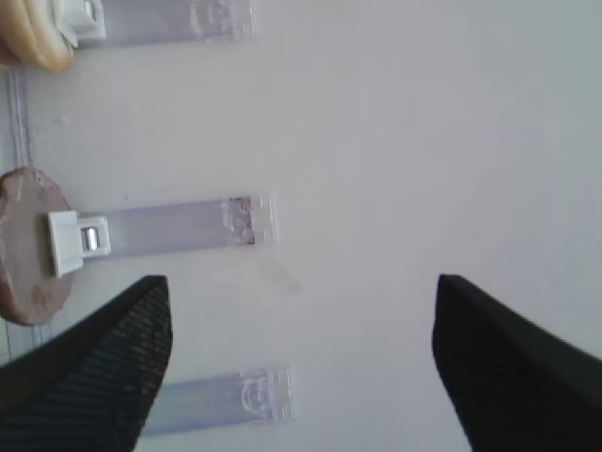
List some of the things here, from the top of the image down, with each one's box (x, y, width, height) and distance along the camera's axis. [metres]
- white plastic clip: [54, 0, 52, 48], 0.299 m
- clear plastic strip: [82, 0, 172, 47], 0.323 m
- beige plastic object: [0, 0, 73, 72], 0.251 m
- brown round disc: [0, 168, 73, 157], 0.257 m
- clear plastic strip: [80, 196, 196, 63], 0.332 m
- white plastic clip: [49, 211, 62, 67], 0.286 m
- clear plastic strip: [142, 367, 152, 69], 0.337 m

